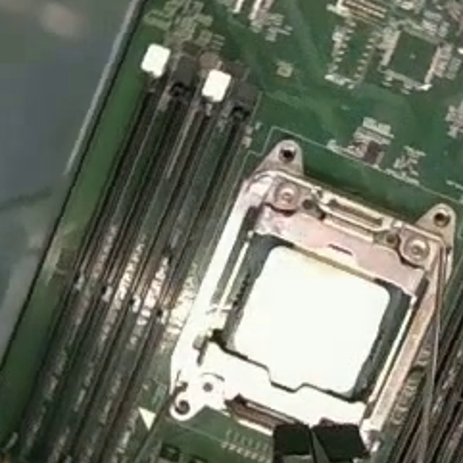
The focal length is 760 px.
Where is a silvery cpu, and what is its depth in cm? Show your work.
Pixel: (310, 325)
Endpoints: (247, 296), (369, 352)
Size in pixels = √((369 - 247)² + (352 - 296)²) = 134 px
Actual size ≈ 4.5 cm
Depth = focal length · actual size / size in pixels = 760 · 4.5 / 134 = 25.5 cm
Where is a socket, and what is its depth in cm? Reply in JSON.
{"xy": [333, 210], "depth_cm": 25.3}
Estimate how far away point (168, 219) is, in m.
0.258
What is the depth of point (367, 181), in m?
0.258
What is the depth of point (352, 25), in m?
0.255
